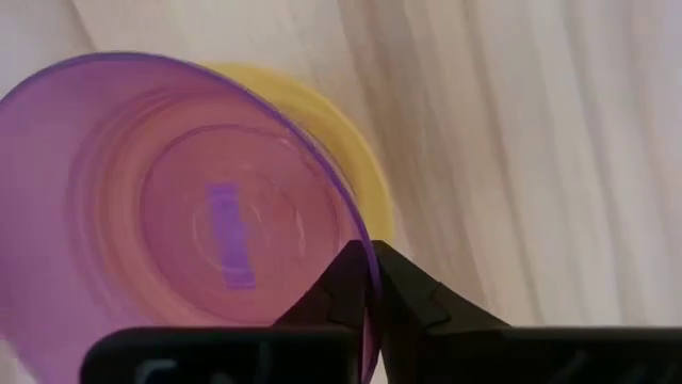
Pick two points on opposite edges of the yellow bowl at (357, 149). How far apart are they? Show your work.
Physical size ≈ 9.7 cm
Opposite edges: (248, 64), (394, 213)
Apparent size = √((394 − 248)² + (213 − 64)²) = 209 px
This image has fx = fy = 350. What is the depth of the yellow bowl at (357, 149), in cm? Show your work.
Distance from the camera = focal length × physical size ÷ apparent size = 350 × 9.7 ÷ 209 = 16.2 cm
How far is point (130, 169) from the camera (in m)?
0.133
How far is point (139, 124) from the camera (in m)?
0.124
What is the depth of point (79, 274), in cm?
13.1
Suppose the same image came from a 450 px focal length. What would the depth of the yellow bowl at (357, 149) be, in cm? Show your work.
Distance from the camera = focal length × physical size ÷ apparent size = 450 × 9.7 ÷ 209 = 20.9 cm
